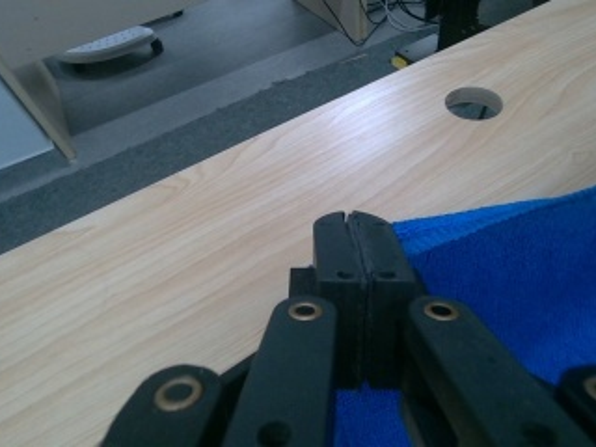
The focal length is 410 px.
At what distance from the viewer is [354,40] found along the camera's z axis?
154.2 centimetres

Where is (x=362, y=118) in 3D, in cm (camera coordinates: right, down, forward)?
(5.8, -9.5, 36.3)

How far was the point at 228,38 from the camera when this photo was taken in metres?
1.700

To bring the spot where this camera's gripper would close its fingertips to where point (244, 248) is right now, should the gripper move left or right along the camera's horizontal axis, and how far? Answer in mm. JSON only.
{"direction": "left", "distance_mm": 50}

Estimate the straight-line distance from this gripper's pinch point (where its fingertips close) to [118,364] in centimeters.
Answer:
19.8

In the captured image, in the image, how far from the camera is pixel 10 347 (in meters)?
0.265

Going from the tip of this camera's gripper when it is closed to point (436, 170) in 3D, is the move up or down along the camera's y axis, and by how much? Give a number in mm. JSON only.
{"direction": "up", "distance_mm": 49}

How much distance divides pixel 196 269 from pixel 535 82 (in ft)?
1.115

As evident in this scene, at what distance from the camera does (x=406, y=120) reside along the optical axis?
0.354 m

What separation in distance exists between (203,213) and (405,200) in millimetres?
154

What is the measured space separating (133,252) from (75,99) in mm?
1533

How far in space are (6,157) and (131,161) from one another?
1.160 feet

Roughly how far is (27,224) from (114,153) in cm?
32.9

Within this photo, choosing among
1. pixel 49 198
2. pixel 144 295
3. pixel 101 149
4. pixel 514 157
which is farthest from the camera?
pixel 101 149

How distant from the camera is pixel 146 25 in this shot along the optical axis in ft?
6.024

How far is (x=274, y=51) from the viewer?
1593mm

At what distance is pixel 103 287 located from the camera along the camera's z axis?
285mm

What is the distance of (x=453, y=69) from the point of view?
392 millimetres

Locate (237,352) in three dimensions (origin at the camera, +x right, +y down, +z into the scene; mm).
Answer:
(-36, 77, 242)

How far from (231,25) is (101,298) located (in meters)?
1.753

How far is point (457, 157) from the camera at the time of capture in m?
0.317

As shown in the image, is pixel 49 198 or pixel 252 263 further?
pixel 49 198

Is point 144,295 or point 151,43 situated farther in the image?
point 151,43

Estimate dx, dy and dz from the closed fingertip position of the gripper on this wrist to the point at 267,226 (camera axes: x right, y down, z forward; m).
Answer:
(-0.035, -0.005, 0.187)

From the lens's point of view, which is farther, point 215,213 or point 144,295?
point 215,213

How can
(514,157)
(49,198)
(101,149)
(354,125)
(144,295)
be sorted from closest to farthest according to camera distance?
(144,295), (514,157), (354,125), (49,198), (101,149)

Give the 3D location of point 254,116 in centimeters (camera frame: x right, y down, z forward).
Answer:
(-14.5, -35.6, 134.8)
